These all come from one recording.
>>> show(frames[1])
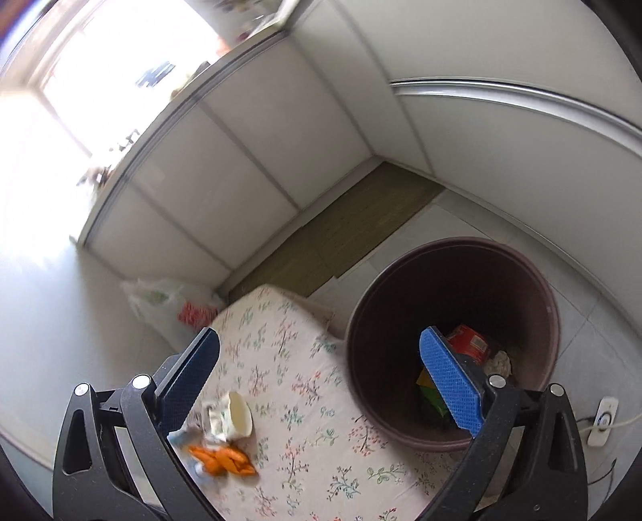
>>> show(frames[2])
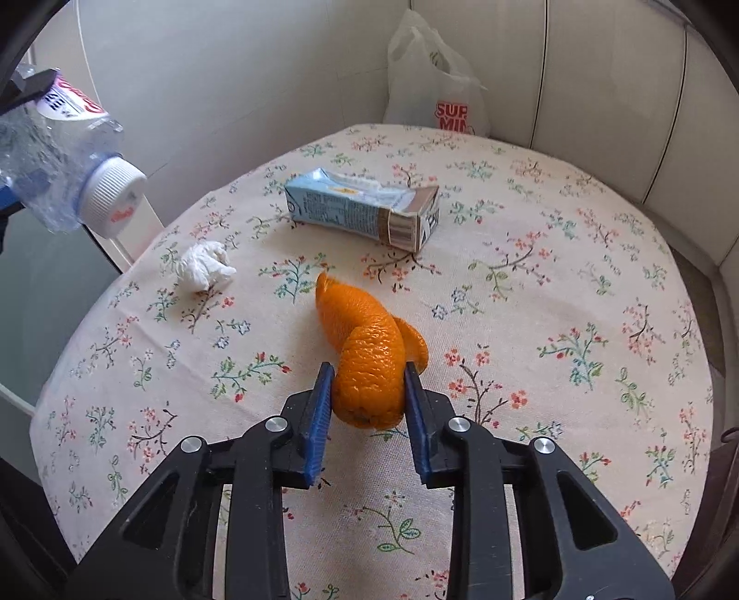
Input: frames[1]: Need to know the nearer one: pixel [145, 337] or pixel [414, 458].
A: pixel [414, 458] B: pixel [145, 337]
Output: A
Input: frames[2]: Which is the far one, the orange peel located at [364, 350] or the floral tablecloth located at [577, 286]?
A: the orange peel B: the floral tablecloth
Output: B
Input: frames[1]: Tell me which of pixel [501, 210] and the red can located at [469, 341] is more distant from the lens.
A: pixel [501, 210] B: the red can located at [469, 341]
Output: A
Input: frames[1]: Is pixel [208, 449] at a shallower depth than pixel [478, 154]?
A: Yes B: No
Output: A
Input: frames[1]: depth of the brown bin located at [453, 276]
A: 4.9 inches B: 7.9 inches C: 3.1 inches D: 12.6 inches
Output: D
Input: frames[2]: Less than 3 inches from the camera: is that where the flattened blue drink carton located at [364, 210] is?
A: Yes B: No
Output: B
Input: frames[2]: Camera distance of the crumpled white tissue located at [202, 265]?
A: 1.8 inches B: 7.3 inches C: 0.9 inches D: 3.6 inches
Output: B
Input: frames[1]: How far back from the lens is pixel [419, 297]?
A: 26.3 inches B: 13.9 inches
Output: B
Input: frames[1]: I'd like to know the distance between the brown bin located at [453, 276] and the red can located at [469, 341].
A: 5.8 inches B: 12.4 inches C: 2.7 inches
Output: A
